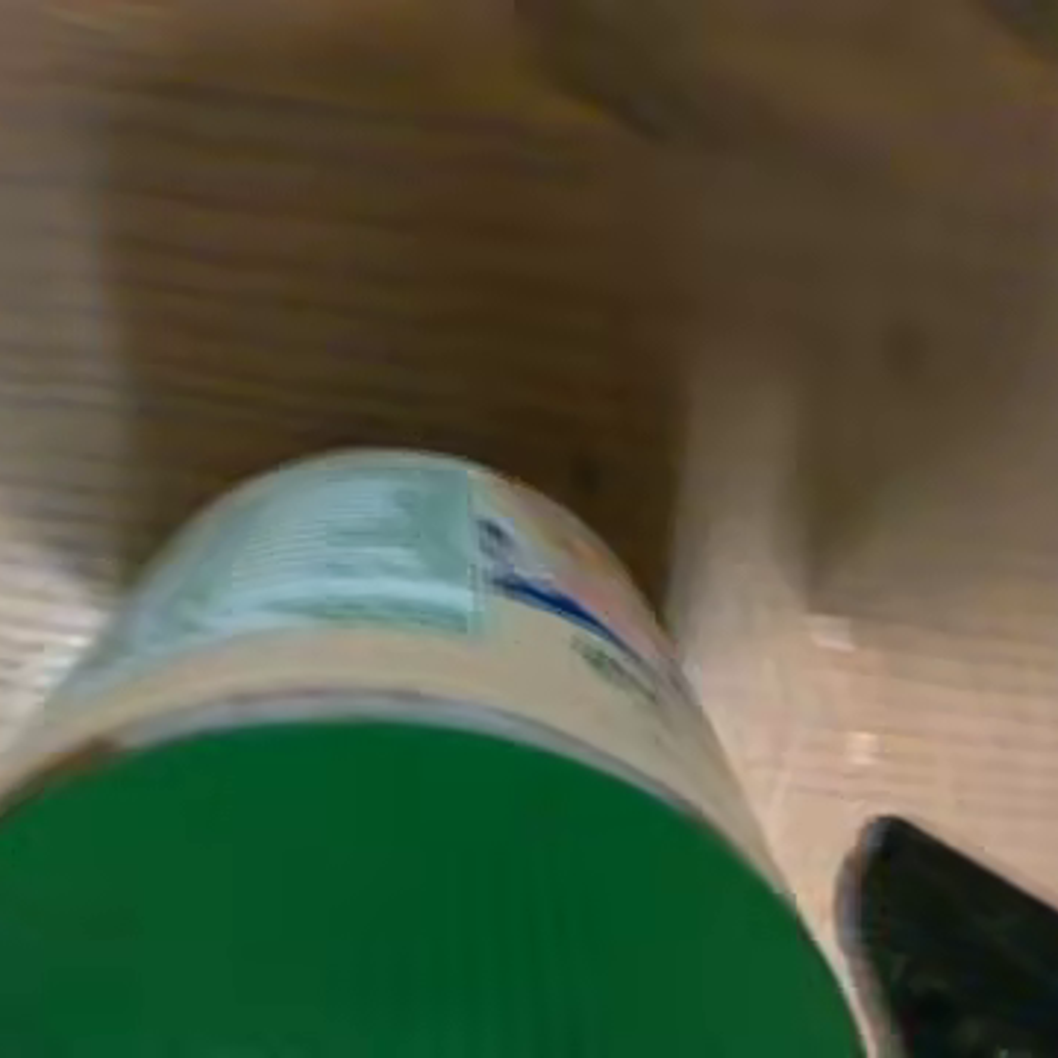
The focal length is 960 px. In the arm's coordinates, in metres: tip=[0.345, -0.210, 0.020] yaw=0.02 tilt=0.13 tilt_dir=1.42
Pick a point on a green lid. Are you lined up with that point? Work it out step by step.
Green lid: pixel (339, 886)
Going straight down, the gripper lands at: (415, 722)
Offset right in the image ≈ -0.005 m
Offset up in the image ≈ 0.028 m, ignoring height (the point only appears below the landing spot because of the viewpoint)
Image right, in the arm's axes = (cos(yaw), sin(yaw)) = (cos(0.02), sin(0.02)) = (1.000, 0.020)
Image up, in the arm's axes = (-sin(yaw), cos(yaw)) = (-0.020, 1.000)
Move = offset right × image right + offset up × image up = -0.005 × (1.000, 0.020) + 0.028 × (-0.020, 1.000) = (-0.006, 0.028) m
Goal = tip + move = (0.345, -0.210) + (-0.006, 0.028) = (0.339, -0.182) m
Length of the move = √((-0.006)² + 0.028²) = 0.029 m
Lined up (within 0.02 m)? 0.029 ≥ 0.02, so no
